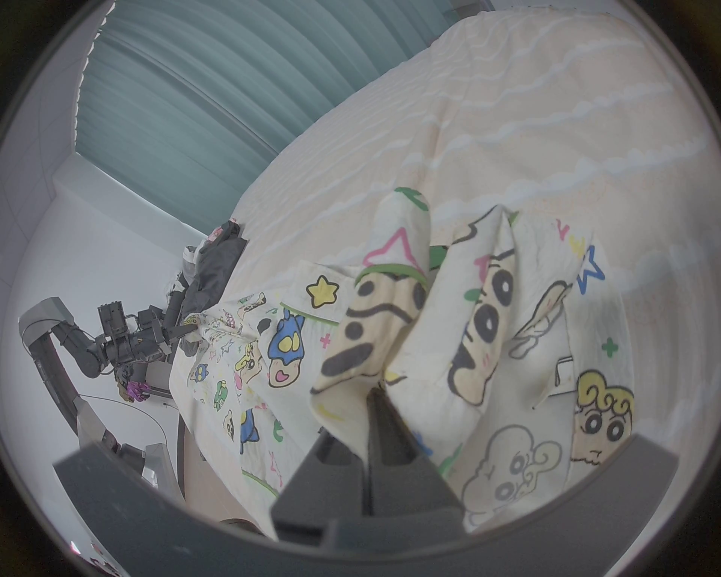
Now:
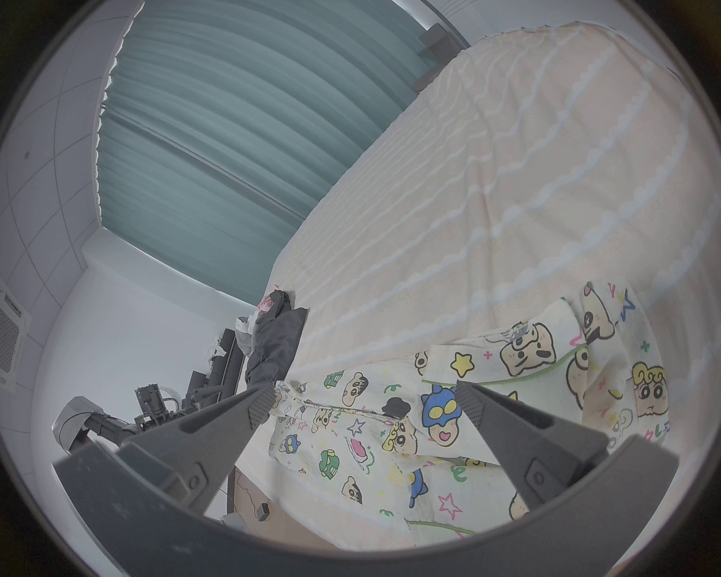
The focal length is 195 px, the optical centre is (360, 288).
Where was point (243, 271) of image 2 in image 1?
[211, 204]
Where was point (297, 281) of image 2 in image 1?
[250, 214]
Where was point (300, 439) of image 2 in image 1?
[208, 369]
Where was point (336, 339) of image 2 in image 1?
[257, 269]
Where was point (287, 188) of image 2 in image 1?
[269, 120]
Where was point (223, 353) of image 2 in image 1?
[181, 288]
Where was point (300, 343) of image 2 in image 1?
[233, 274]
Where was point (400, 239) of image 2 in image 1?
[341, 169]
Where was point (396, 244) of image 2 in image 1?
[336, 174]
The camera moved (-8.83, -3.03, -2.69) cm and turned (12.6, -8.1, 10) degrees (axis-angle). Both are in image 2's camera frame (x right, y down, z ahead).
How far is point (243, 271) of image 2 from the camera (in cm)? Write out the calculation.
Same point in image 1: (211, 204)
Lens distortion: too large to triangulate
Estimated depth ≈ 210.0 cm
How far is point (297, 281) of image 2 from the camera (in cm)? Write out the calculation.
Same point in image 1: (250, 214)
Lens distortion: too large to triangulate
Estimated depth ≈ 76.7 cm
